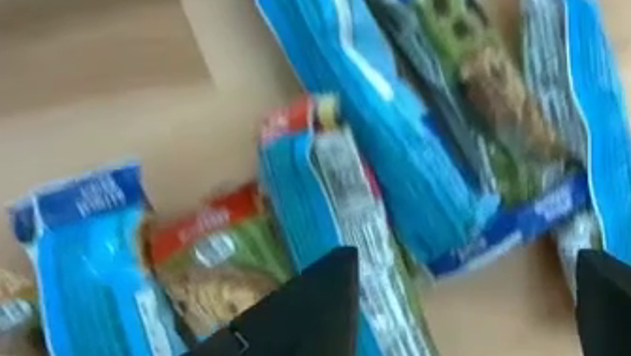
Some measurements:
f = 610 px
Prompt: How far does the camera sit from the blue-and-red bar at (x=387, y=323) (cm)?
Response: 17.7cm.

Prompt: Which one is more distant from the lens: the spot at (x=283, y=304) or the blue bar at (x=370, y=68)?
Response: The blue bar at (x=370, y=68).

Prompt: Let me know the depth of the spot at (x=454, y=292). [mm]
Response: 203mm.

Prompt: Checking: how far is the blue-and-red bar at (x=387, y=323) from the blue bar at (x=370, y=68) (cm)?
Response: 7.4cm.

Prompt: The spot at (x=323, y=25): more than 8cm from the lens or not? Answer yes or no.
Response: Yes.

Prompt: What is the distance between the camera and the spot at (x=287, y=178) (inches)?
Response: 6.9in.

